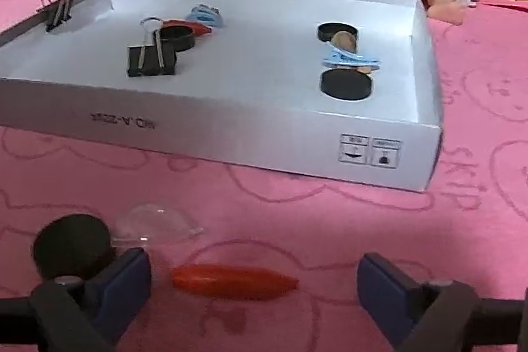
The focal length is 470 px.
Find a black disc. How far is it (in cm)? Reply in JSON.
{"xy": [342, 82], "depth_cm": 29.2}
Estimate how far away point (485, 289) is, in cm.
16.1
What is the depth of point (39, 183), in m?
0.217
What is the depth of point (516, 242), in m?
0.181
